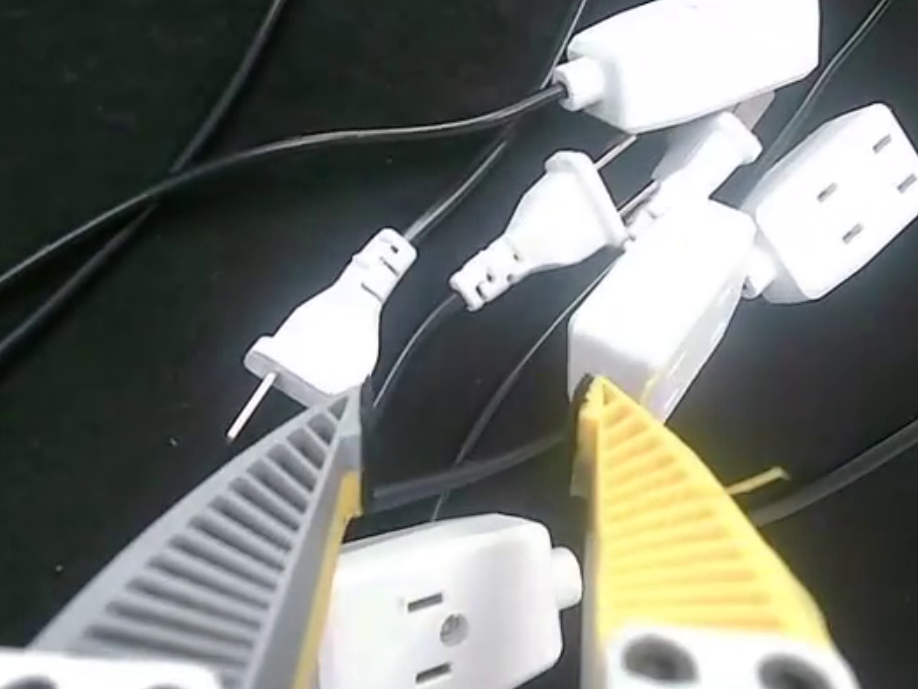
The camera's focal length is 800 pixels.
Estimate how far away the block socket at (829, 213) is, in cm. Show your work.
Actual size ~ 3.2 cm
Opposite edges: (783, 159), (869, 261)
Size in pixels = sqrt((869 - 783)**2 + (261 - 159)**2) = 133 px
Depth = focal length * actual size / size in pixels = 800 * 3.2 / 133 = 19.2 cm
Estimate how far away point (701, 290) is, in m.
0.16
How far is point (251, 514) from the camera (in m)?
0.10
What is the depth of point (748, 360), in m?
0.20
